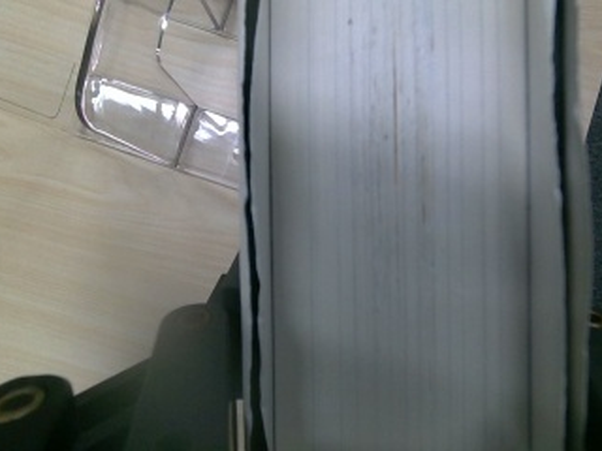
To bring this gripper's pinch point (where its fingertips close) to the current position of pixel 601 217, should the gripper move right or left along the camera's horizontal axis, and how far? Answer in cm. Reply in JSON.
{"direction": "right", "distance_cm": 70.0}

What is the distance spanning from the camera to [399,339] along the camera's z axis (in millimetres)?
62

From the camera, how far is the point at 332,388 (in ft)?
0.212

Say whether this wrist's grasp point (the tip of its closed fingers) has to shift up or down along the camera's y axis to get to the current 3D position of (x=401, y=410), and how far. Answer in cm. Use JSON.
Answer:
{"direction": "down", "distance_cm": 2.2}

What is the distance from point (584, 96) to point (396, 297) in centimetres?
30.1

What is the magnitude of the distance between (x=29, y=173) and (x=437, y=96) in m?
0.323

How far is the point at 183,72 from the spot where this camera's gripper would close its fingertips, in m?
0.238

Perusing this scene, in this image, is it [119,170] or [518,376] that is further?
[119,170]

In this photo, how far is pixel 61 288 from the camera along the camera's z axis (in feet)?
0.992

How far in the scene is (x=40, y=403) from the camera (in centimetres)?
6.0

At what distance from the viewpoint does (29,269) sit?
11.97 inches

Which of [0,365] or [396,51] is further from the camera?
[0,365]

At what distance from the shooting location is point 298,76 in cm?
6.5

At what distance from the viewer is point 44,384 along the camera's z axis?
0.063 meters

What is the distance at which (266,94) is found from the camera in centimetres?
6.6

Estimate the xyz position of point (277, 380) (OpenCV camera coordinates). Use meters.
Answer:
(-0.004, 0.025, 0.067)

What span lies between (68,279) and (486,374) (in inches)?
12.20

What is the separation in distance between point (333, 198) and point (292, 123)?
0.045 ft

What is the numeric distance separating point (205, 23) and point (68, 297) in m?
0.219

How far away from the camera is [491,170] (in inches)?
2.32

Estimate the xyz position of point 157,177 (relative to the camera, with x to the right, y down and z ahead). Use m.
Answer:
(-0.101, -0.034, 0.296)

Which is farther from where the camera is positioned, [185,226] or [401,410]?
[185,226]

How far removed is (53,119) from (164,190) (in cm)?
9.4

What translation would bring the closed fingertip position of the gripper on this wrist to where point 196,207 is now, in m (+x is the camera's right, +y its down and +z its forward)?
(-0.089, -0.019, 0.183)

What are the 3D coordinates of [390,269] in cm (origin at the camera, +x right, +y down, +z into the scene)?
(1.4, 0.7, 6.2)
